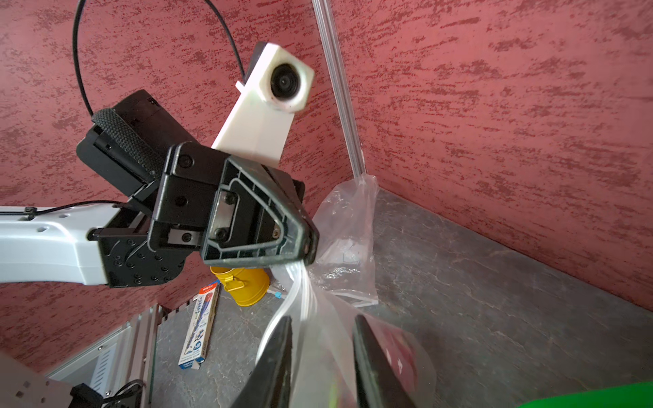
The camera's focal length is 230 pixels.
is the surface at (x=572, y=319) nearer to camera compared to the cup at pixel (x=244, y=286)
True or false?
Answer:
true
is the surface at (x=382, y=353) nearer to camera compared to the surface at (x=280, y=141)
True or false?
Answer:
true
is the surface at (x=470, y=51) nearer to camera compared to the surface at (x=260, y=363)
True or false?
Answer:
false
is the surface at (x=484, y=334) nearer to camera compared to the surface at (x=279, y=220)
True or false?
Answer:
false
